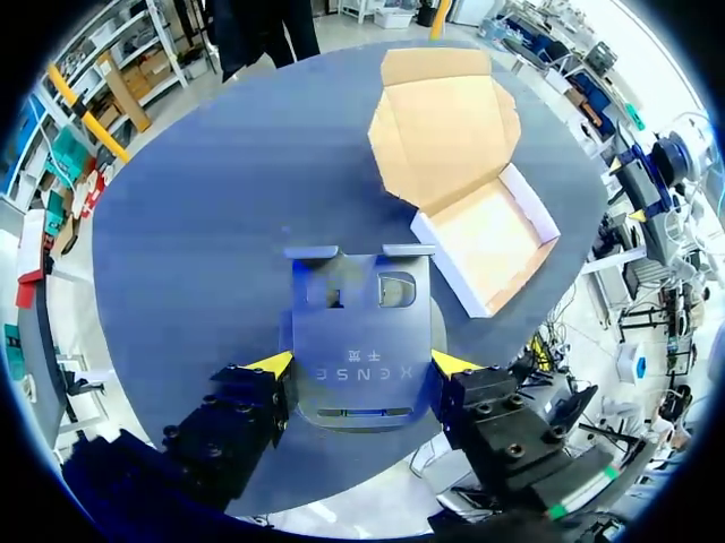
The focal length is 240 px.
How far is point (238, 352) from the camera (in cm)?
24.0
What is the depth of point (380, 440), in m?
0.233
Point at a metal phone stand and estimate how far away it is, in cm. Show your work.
Pixel: (363, 328)
Edges: (292, 340), (431, 336)
Span in pixels = √((431 − 292)² + (340 − 336)²) = 139 px
Physical span ≈ 6.1 cm
Depth = focal length × physical span ÷ span in pixels = 240 × 6.1 ÷ 139 = 10.5 cm
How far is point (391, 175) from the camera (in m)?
0.219
